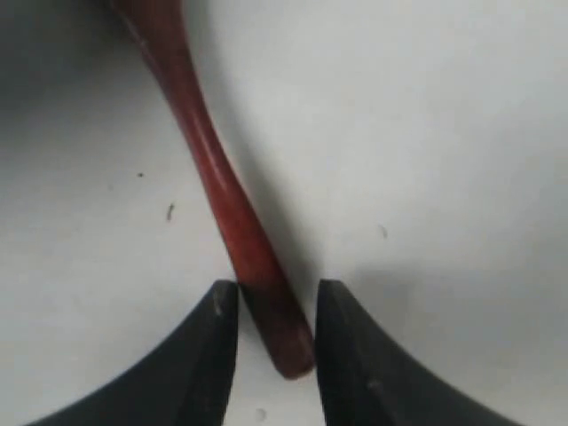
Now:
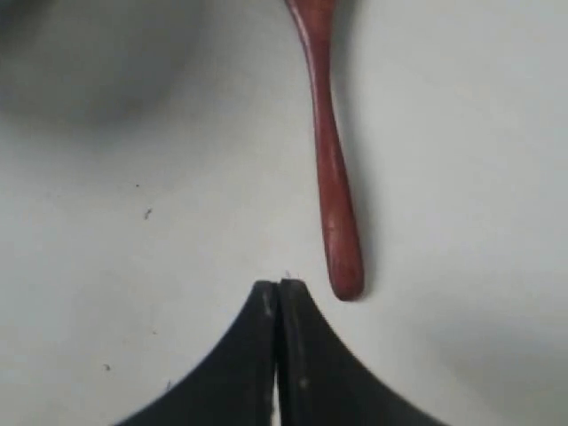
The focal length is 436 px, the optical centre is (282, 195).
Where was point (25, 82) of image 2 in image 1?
out of view
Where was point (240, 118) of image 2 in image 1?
[273, 27]
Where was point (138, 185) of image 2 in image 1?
[142, 174]
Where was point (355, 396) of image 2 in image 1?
on the gripper
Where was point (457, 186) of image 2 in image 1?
[562, 54]
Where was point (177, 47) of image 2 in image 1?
out of view
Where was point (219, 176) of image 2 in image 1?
[261, 125]
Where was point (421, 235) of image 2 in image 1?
[528, 130]
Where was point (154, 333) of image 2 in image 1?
hidden
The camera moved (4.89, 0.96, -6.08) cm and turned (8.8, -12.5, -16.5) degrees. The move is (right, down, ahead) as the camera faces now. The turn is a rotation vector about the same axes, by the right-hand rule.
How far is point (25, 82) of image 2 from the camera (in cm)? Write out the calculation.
Match in image 1: out of view, so can't triangulate
Depth by eye: about 17.7 cm
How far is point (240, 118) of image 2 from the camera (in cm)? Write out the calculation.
Match in image 1: (273, 27)
Lens distortion: small
Corrected for the turn = (273, 27) rotated by (-8.8, 12.5, 16.5) degrees = (405, 113)
Parallax in x = 405 - 240 = 165 px
Pixels from centre = 405 - 282 = 123 px
Depth = (focal length * move right - pixels from centre * move ahead) / parallax = (436 * 4.89 - 123 * (-6.08)) / 165 = (2132.04 - (-747.84)) / 165 = 2879.88 / 165 = 17.5 cm
